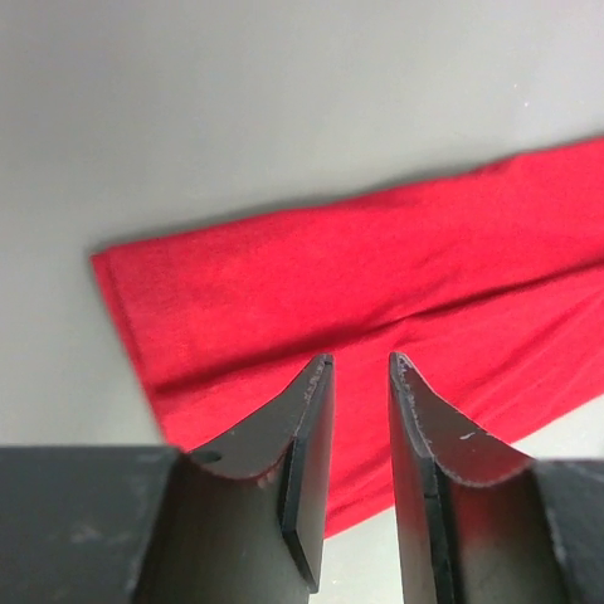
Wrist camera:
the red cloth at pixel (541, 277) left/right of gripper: right
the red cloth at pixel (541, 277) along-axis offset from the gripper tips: 0.15 metres
